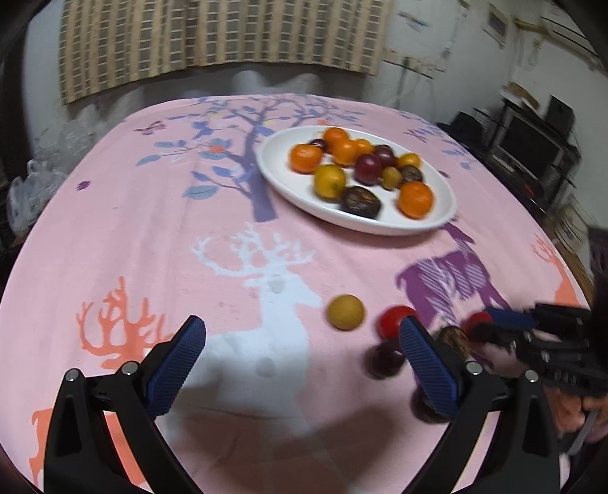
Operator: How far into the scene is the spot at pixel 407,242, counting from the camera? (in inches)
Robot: It's 9.2 inches away.
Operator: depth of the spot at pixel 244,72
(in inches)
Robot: About 30.9 inches from the camera.
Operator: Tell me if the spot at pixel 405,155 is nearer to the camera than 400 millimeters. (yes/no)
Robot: yes
